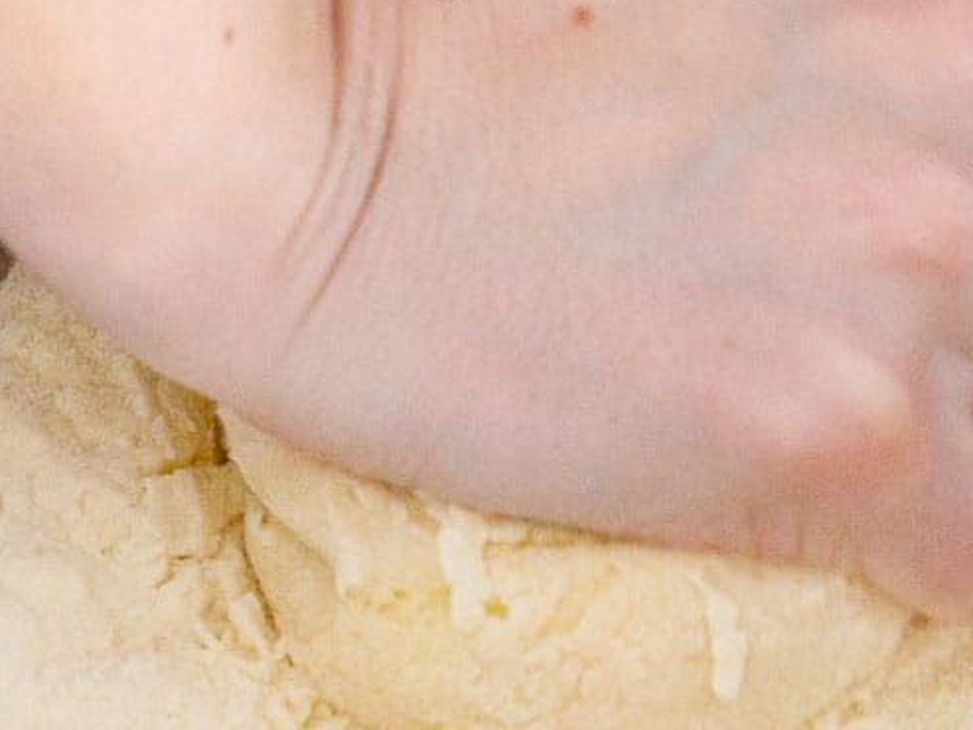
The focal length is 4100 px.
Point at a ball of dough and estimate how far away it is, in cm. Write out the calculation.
Pixel: (557, 626)
Edge pixels: (265, 598), (891, 656)
Size in the image = sqrt((891 - 265)^2 + (656 - 598)^2) = 629 px
True size ≈ 7.8 cm
Distance = focal length * true size / size in the image = 4100 * 7.8 / 629 = 50.8 cm
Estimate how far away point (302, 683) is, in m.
0.526
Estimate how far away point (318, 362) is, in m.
0.479
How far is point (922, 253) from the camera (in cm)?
49.7
